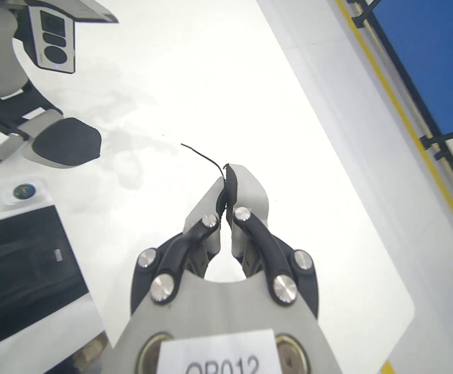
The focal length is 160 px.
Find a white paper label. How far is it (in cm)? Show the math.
Pixel: (250, 352)
Edge pixels: (160, 351), (276, 351)
Apparent span = 276 − 160 = 116 px
Actual span ≈ 3.2 cm
Depth = focal length × actual span / apparent span = 160 × 3.2 / 116 = 4.4 cm
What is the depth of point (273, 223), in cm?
34.5
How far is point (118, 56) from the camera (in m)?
0.322
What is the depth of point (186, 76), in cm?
35.5
